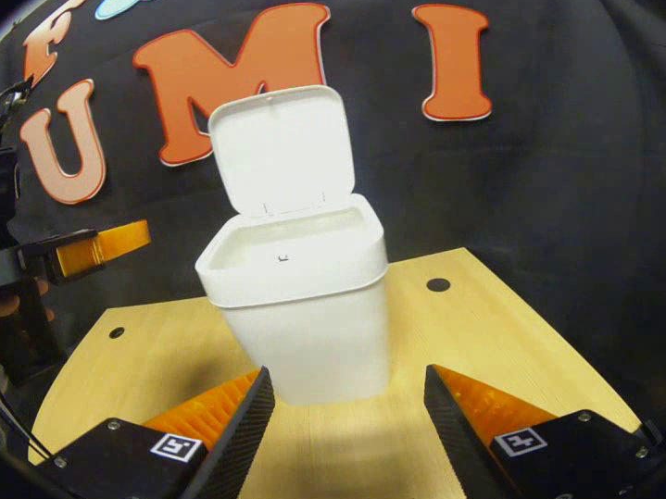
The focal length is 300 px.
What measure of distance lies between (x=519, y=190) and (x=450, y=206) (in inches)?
7.83

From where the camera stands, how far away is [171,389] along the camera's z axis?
1.489 feet

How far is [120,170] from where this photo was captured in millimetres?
497

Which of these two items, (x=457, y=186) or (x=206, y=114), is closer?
(x=206, y=114)

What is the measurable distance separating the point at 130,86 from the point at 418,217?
27.83 inches

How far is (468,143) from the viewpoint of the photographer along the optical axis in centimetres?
55.2

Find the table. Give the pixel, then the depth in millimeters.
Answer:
(488, 314), 514 millimeters

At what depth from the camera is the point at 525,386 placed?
0.33 m

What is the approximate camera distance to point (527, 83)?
456 millimetres

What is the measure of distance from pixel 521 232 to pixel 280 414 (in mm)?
745

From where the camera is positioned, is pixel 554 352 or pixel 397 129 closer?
pixel 554 352

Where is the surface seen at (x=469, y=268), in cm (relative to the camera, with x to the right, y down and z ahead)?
(33.4, 5.5, 67.8)

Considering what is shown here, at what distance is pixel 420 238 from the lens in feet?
2.33

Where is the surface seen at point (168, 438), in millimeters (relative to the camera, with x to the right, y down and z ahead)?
(-56, 72, 69)

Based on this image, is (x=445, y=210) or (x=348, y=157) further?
(x=445, y=210)

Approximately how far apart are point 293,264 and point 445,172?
46.6 cm

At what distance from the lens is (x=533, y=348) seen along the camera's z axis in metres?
0.40

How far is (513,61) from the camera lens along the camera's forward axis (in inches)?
16.72
